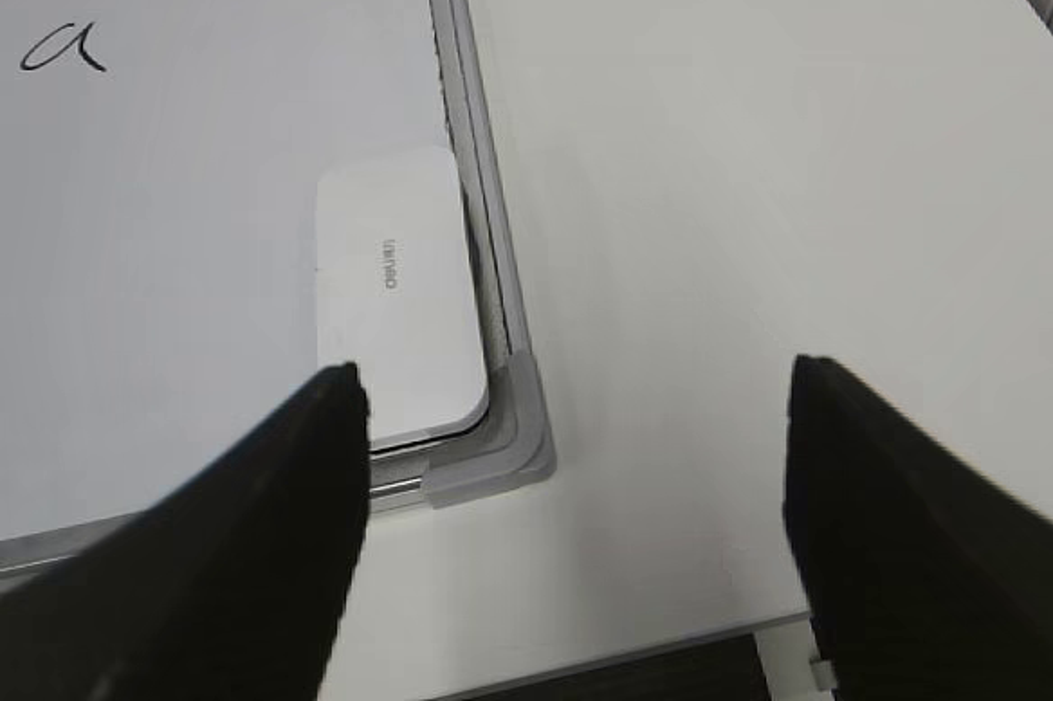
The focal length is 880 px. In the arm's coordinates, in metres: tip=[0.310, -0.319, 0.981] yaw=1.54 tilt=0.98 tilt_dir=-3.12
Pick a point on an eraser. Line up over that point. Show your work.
Eraser: at (393, 291)
Spot straight below the gripper: (614, 641)
Gap right in the picture ~ -0.085 m
Gap up in the picture ~ 0.131 m
Picture right, in the arm's axes = (cos(yaw), sin(yaw)) = (cos(1.54), sin(1.54)) = (0.031, 1.000)
Picture up, in the arm's axes = (-sin(yaw), cos(yaw)) = (-1.000, 0.031)
Move = gap right * picture right + gap up * picture up = -0.085 * (0.031, 1.000) + 0.131 * (-1.000, 0.031) = (-0.134, -0.081) m
New position = tip + move = (0.310, -0.319) + (-0.134, -0.081) = (0.176, -0.400) m
Distance to move = sqrt((-0.134)**2 + (-0.081)**2) = 0.157 m
Lined up to begin with (within 0.02 m)? 0.157 >= 0.02, so no
